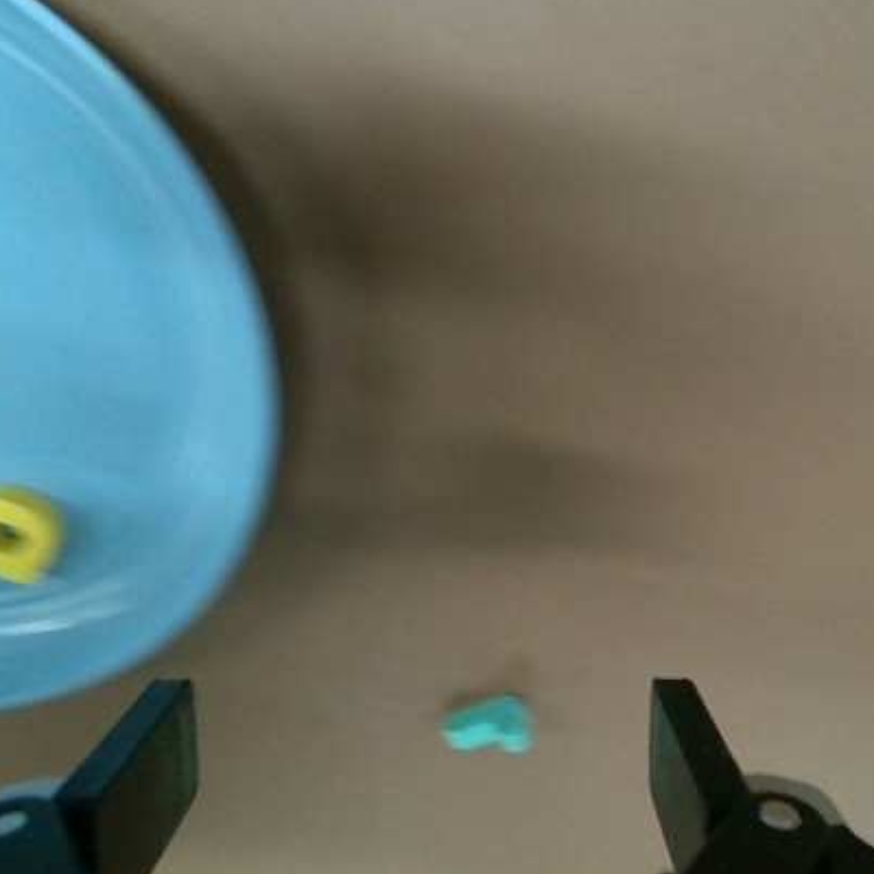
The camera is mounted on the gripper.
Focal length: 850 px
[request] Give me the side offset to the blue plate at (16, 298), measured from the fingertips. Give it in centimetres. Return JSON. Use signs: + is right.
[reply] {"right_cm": -10.1}
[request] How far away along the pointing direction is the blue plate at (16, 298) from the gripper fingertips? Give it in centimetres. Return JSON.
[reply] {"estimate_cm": 4.6}
